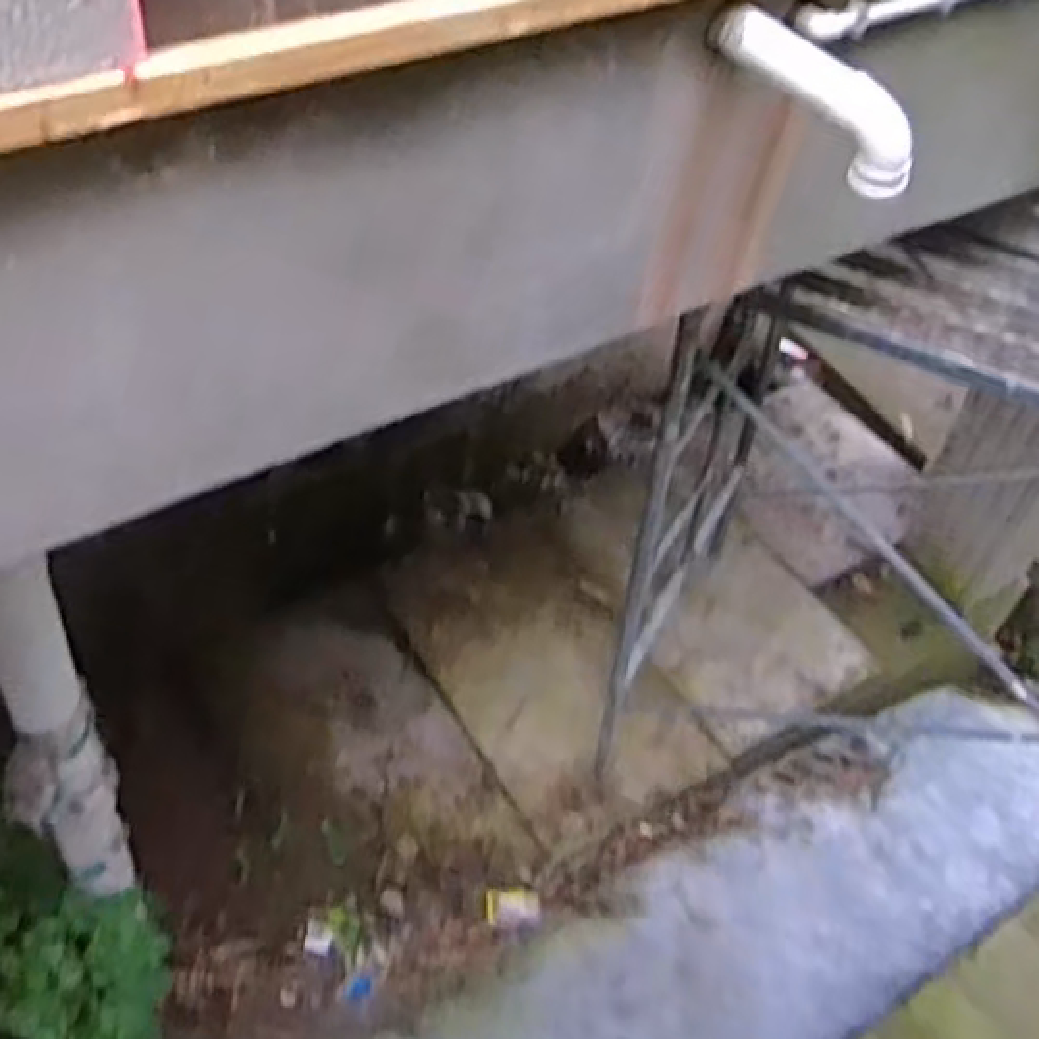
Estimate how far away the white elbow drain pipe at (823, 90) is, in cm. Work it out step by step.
Opposite edges: (727, 8), (905, 191)
Actual size ≈ 25.6 cm
Size in pixels = √((905 - 727)² + (191 - 8)²) = 255 px
Focal length ≈ 1100 px
Depth = focal length × actual size / size in pixels = 1100 × 25.6 / 255 = 110.4 cm
